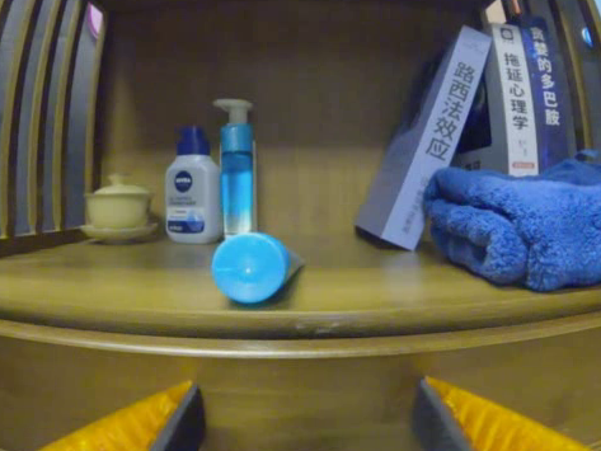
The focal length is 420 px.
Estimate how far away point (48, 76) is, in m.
0.349
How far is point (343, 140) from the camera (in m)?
0.518
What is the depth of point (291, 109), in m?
0.511
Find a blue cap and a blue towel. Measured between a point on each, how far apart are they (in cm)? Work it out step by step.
Blue cap: at (250, 257), depth ≈ 17.4 cm
Blue towel: at (578, 225), depth ≈ 16.9 cm
Offset across the image ≈ 15.4 cm
Depth offset = 17.4 - 16.9 = 0.5 cm
Distance = √(offset across the image² + depth offset²) = √(15.4² + 0.5²) = 15.4 cm
